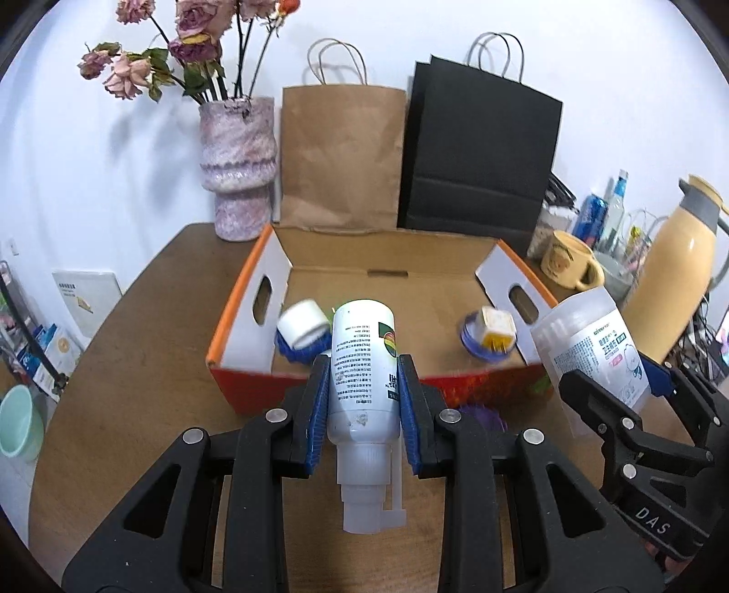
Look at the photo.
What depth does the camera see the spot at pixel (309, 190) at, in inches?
~18 in
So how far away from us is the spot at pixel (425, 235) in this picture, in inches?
~14 in
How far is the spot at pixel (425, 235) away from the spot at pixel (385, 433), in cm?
~31 cm
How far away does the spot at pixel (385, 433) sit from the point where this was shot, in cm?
~9 cm
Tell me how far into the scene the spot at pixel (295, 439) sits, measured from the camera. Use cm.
~7 cm
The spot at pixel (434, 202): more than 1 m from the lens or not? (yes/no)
No
